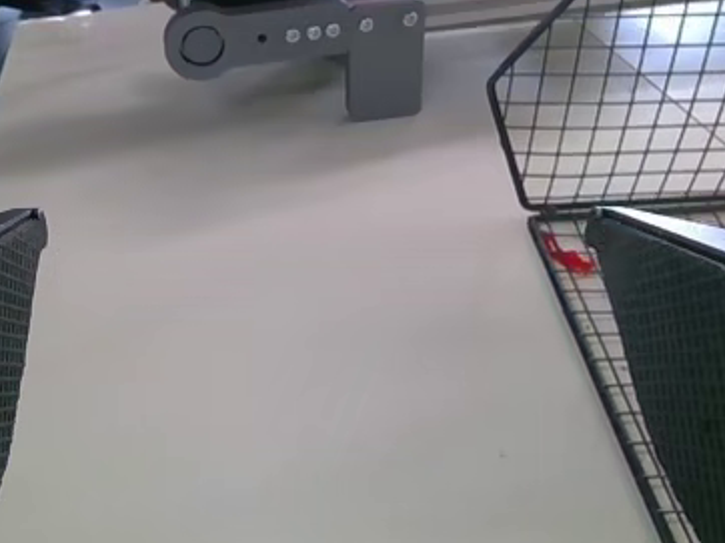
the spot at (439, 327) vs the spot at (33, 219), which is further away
the spot at (439, 327)
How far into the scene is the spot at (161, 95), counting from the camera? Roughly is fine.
approx. 18 inches
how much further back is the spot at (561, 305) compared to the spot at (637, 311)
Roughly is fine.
approx. 9 inches
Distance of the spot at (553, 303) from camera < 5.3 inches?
no
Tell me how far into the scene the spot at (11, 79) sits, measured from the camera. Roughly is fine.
approx. 20 inches
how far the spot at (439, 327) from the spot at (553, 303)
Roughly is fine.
approx. 2 inches
